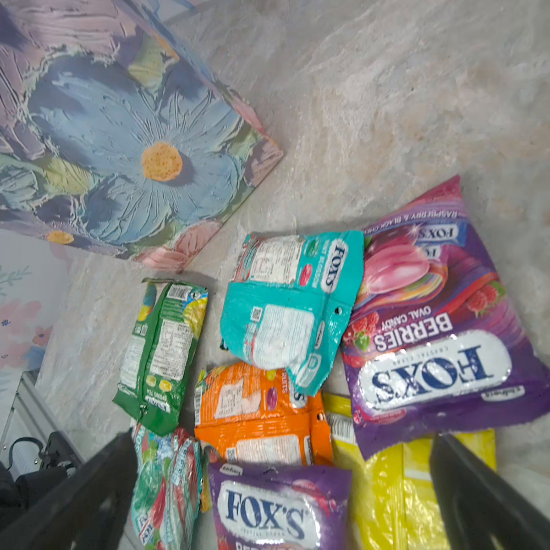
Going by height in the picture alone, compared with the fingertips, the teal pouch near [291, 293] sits higher.
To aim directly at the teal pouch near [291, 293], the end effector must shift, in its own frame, down.
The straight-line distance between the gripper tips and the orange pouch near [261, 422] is 0.193 metres.
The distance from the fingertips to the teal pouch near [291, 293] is 0.174 metres.
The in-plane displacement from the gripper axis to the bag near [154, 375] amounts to 0.150 metres left and 0.173 metres down.
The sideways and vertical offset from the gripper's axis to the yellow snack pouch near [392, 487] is 0.075 metres right and 0.127 metres down.
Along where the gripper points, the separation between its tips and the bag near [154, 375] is 0.215 metres.
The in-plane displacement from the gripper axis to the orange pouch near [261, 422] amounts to 0.019 metres left and 0.144 metres down.
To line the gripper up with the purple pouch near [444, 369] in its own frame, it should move 0.109 metres right and 0.058 metres down.
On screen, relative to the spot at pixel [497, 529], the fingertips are higher.
